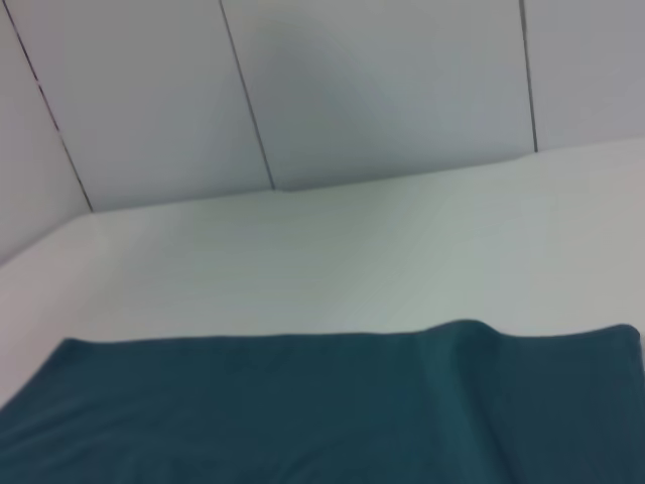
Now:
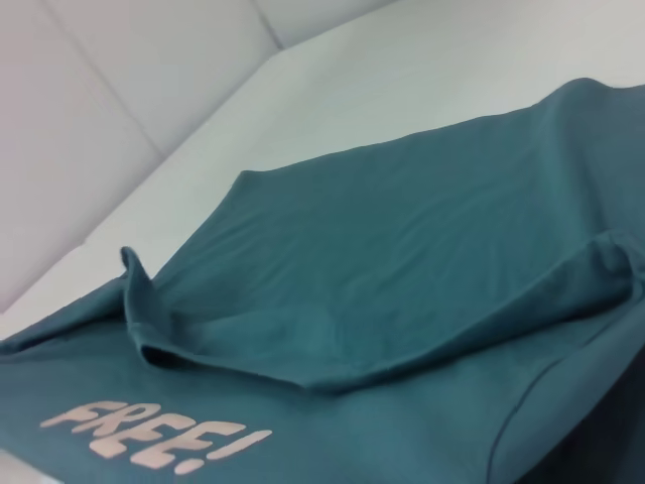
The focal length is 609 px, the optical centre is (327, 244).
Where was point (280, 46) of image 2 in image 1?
[91, 208]
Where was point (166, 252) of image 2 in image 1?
out of view
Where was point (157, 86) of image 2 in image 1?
out of view
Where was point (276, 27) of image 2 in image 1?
[90, 186]
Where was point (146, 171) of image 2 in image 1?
out of view
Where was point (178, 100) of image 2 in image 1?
out of view
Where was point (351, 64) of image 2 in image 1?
[172, 260]
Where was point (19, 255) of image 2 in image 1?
out of view
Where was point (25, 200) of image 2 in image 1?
out of view
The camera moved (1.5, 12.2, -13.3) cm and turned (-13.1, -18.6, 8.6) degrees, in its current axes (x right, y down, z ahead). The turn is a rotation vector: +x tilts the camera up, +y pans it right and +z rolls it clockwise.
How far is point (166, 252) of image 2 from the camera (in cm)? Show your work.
In image 1: out of view, so can't triangulate
Depth by eye ≈ 70.7 cm
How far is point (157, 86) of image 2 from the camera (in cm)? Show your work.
In image 1: out of view, so can't triangulate
Depth by eye ≈ 106.9 cm
